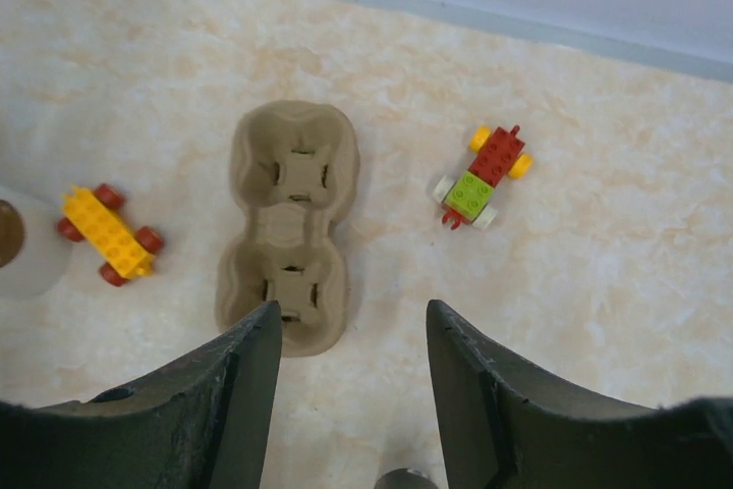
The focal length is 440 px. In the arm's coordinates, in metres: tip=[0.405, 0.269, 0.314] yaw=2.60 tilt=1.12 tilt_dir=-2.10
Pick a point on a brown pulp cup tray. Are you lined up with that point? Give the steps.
Brown pulp cup tray: pixel (294, 155)
Spot straight below the gripper: (369, 341)
Error right in the image ≈ -0.070 m
Error up in the image ≈ 0.168 m
Image right, in the arm's axes = (cos(yaw), sin(yaw)) = (cos(2.60), sin(2.60)) = (-0.857, 0.516)
Image up, in the arm's axes = (-sin(yaw), cos(yaw)) = (-0.516, -0.857)
Move = error right × image right + error up × image up = -0.070 × (-0.857, 0.516) + 0.168 × (-0.516, -0.857) = (-0.027, -0.180) m
Goal = tip + move = (0.405, 0.269) + (-0.027, -0.180) = (0.378, 0.089) m
Length of the move = √((-0.027)² + (-0.180)²) = 0.182 m
Lined up (within 0.02 m)? 0.182 ≥ 0.02, so no
